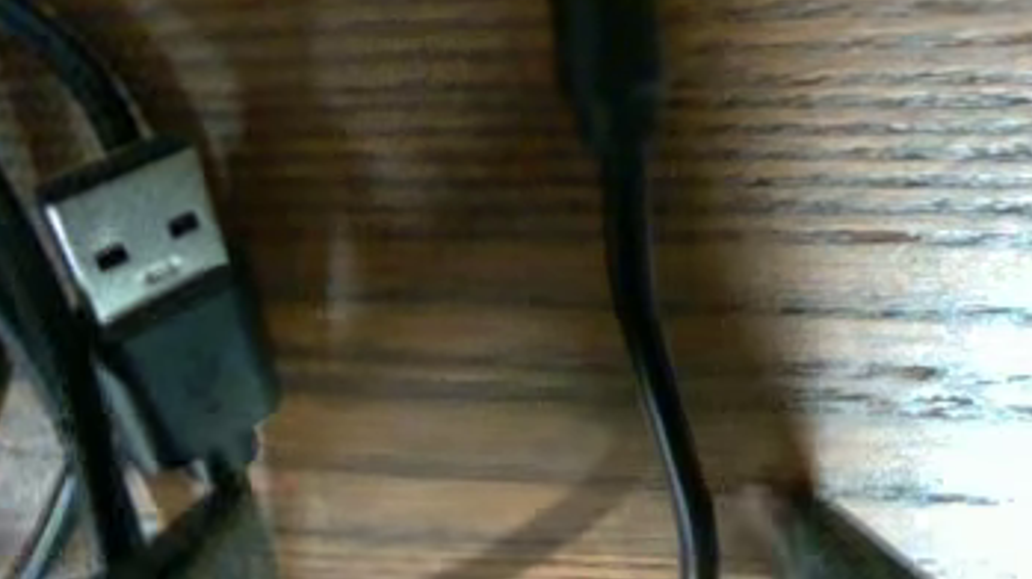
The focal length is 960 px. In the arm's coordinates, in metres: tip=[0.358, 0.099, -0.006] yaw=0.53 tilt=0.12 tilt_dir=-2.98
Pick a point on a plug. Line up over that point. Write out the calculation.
Plug: at (131, 220)
Where the gripper would land: (530, 503)
Error right in the picture ~ -0.033 m
Error up in the picture ~ 0.034 m
Picture right, in the arm's axes = (cos(yaw), sin(yaw)) = (cos(0.53), sin(0.53)) = (0.863, 0.506)
Picture up, in the arm's axes = (-sin(yaw), cos(yaw)) = (-0.506, 0.863)
Move = error right * picture right + error up * picture up = -0.033 * (0.863, 0.506) + 0.034 * (-0.506, 0.863) = (-0.046, 0.013) m
New position = tip + move = (0.358, 0.099) + (-0.046, 0.013) = (0.312, 0.112) m
Distance to move = sqrt((-0.046)**2 + 0.013**2) = 0.048 m
Lined up before moving (within 0.02 m)? 0.048 >= 0.02, so no
